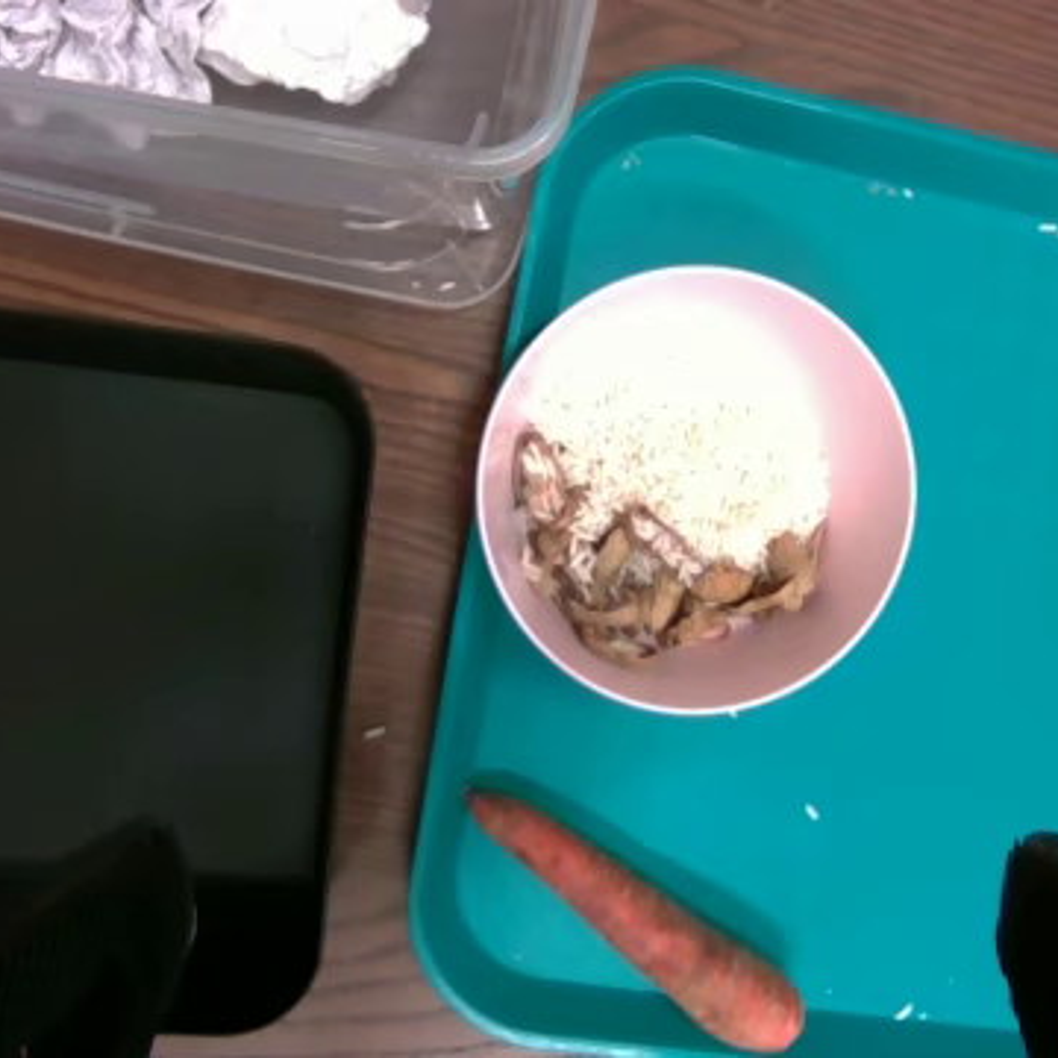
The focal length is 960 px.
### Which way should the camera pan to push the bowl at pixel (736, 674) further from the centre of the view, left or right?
Left

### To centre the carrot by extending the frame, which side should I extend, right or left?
Right

